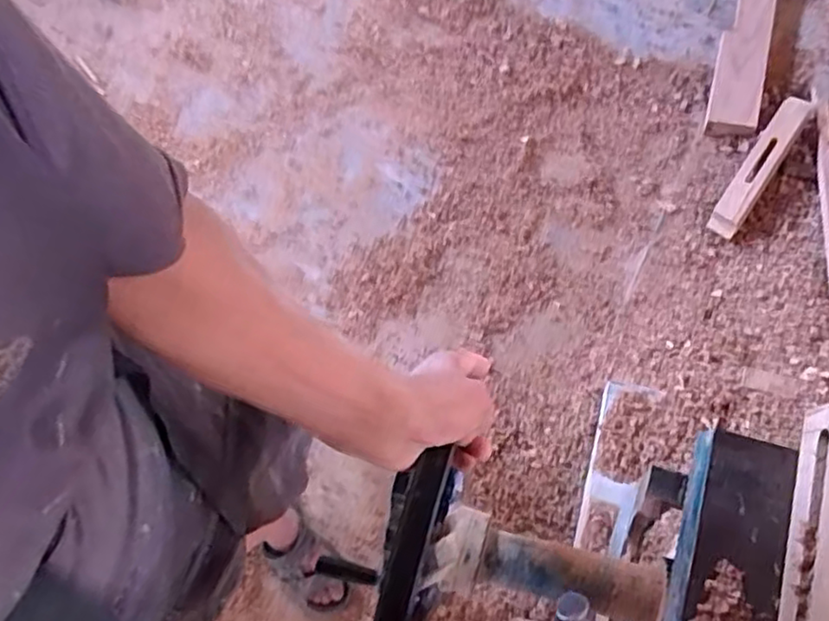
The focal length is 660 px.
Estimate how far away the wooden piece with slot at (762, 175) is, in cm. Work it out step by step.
Edges: (803, 100), (716, 233)
Actual size ≈ 34.3 cm
Size in the image = √((803 − 716)² + (233 − 100)²) = 159 px
Distance = focal length × actual size ÷ size in the image = 660 × 34.3 ÷ 159 = 142.4 cm
